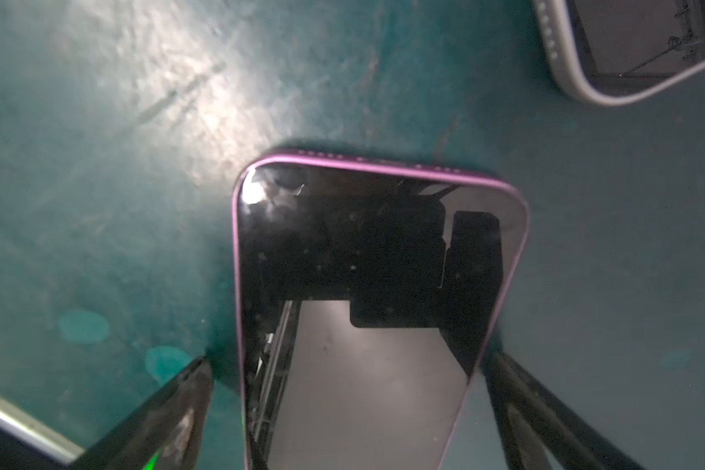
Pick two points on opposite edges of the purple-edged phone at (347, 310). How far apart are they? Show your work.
True size ≈ 8.0 cm
Edges: (237, 310), (498, 310)
Size in pixels = 498 − 237 = 261 px
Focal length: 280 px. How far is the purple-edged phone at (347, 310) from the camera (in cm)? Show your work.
Distance from the camera = focal length × true size ÷ size in pixels = 280 × 8.0 ÷ 261 = 8.6 cm
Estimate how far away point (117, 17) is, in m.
0.061
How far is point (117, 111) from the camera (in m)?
0.069
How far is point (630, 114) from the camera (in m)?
0.068
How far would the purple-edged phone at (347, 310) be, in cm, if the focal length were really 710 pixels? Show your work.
Distance from the camera = focal length × true size ÷ size in pixels = 710 × 8.0 ÷ 261 = 21.8 cm
